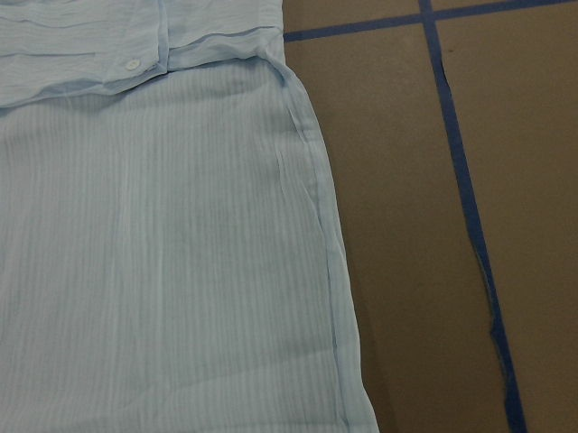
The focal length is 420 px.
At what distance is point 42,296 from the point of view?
0.307 metres

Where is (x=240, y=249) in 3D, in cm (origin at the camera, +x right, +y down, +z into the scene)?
(-3.6, 2.5, 30.1)

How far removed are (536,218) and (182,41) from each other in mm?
317

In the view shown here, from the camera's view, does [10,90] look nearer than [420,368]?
No

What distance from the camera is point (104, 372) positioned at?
283 mm

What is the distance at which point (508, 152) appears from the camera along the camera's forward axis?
0.984ft

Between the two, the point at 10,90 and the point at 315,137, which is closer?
the point at 315,137

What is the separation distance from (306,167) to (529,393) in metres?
0.204

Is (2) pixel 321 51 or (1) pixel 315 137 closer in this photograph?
(1) pixel 315 137

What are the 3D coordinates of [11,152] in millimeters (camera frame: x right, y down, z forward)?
(-238, -53, 355)

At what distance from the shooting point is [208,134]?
0.336 metres

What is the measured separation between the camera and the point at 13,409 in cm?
28.0

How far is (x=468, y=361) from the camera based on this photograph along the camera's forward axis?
0.258 metres

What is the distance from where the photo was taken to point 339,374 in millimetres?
262

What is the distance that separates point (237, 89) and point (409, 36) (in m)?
0.148

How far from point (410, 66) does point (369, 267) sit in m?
0.168

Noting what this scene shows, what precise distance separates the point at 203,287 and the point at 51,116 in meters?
0.212

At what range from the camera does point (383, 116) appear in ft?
1.057

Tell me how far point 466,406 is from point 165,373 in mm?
191

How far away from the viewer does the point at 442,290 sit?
0.274m

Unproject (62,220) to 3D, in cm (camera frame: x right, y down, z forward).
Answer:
(-17.8, 0.4, 32.7)

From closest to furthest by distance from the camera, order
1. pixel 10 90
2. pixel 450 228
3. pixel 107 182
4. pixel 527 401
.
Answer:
1. pixel 527 401
2. pixel 450 228
3. pixel 107 182
4. pixel 10 90

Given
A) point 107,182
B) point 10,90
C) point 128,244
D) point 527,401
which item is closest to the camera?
point 527,401
